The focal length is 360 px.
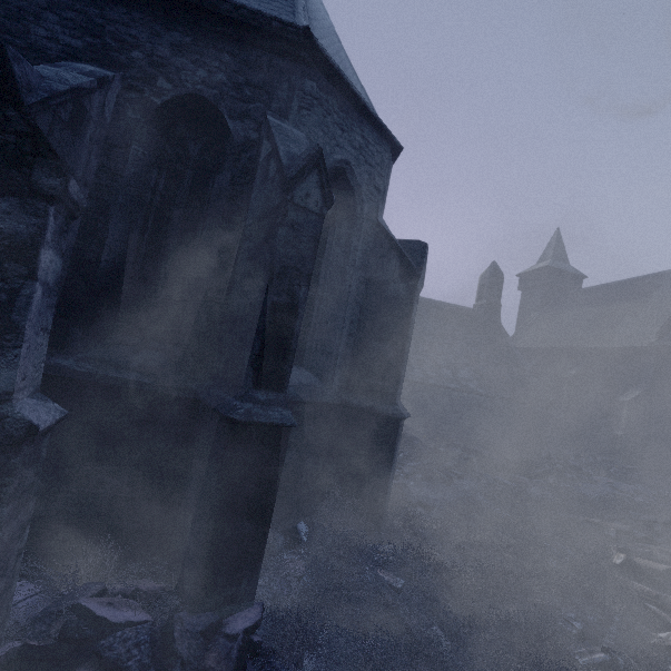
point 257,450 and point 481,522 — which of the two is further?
point 481,522

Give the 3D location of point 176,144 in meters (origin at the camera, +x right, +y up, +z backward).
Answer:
(-2.34, 2.82, -5.21)

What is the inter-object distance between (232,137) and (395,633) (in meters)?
6.53

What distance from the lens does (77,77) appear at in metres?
4.16

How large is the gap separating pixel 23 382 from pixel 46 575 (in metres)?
2.64

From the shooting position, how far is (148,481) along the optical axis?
423cm

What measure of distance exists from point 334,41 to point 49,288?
7341 mm

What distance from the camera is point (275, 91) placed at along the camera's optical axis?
5.25m

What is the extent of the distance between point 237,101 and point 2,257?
400 centimetres

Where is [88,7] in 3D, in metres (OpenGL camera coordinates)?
(-3.34, 4.44, -4.74)

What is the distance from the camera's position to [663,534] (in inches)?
358

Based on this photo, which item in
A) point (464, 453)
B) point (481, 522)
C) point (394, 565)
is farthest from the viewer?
point (464, 453)

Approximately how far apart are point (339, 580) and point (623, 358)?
2419cm

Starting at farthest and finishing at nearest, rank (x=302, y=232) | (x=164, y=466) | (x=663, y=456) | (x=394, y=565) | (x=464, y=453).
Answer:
(x=663, y=456) > (x=464, y=453) > (x=394, y=565) > (x=164, y=466) > (x=302, y=232)

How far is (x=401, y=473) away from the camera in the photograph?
11.1 meters

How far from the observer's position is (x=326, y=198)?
4.06 metres

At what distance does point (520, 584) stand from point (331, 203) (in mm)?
5985

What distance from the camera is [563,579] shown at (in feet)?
18.7

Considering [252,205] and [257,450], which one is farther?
[252,205]

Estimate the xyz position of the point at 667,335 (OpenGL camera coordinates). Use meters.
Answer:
(18.65, 0.01, -19.98)

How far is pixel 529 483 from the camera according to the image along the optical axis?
12.6 metres

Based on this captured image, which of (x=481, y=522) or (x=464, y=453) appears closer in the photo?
(x=481, y=522)

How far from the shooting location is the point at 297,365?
638 cm
